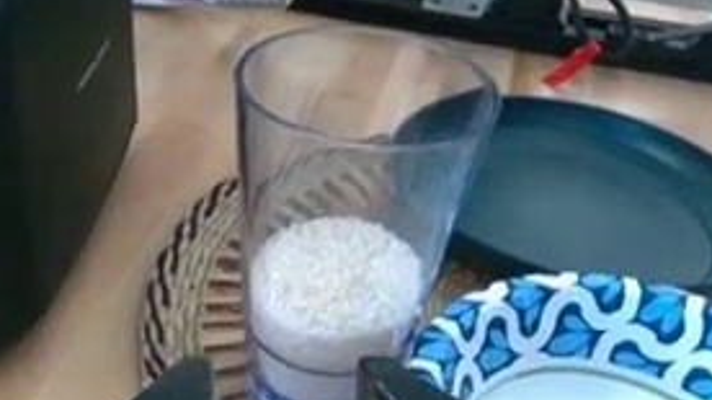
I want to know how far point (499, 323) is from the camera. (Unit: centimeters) 36.3 cm
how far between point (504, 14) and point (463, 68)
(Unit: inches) 18.1 in
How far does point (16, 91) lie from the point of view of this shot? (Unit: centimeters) 29.8 cm
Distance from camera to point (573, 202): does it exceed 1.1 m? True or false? False
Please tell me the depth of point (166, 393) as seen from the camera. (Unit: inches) 3.5 in
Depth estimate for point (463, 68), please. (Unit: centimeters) 30.2 cm
